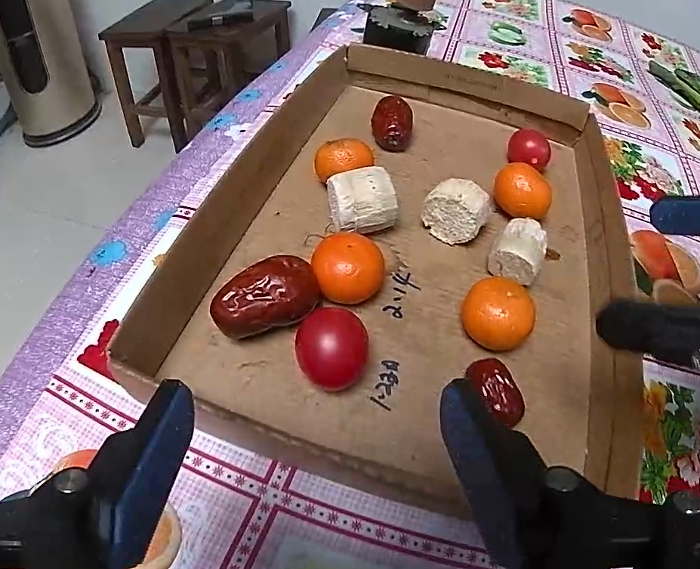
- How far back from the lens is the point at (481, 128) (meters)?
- 0.334m
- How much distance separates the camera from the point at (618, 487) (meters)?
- 0.148m
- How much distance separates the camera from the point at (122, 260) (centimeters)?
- 23.2cm
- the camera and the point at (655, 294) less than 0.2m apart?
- no
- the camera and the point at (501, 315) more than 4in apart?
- yes
